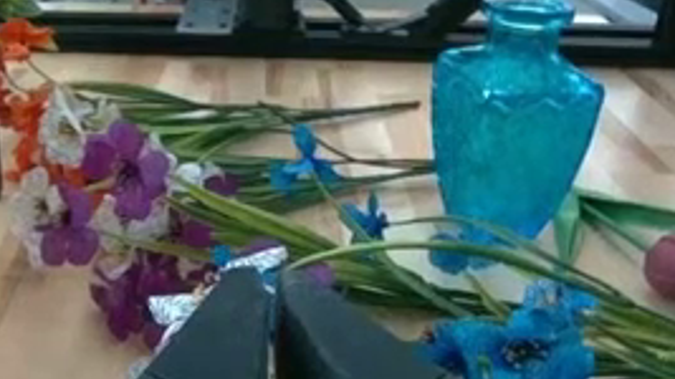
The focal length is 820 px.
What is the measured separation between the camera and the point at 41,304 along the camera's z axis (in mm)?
414

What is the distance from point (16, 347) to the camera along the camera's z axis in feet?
1.257

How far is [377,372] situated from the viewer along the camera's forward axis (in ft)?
0.253

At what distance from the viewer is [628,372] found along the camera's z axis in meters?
0.372

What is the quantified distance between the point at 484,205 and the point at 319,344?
1.280 feet

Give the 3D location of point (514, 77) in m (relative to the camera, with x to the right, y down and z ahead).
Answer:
(0.087, -0.057, 0.434)

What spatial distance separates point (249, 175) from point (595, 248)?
21.4cm

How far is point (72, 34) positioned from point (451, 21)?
0.373 meters

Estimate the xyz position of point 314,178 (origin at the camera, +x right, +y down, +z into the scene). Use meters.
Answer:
(-0.017, -0.007, 0.519)

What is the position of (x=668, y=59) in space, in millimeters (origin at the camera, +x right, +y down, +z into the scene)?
(311, -126, 844)

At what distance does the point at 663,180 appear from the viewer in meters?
0.623

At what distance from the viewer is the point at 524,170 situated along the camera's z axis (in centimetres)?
45.1

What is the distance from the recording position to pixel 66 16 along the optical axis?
821 mm

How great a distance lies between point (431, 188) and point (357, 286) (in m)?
0.183

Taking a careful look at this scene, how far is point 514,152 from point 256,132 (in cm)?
21.8

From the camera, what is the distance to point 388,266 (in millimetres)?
408

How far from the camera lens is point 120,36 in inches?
31.06
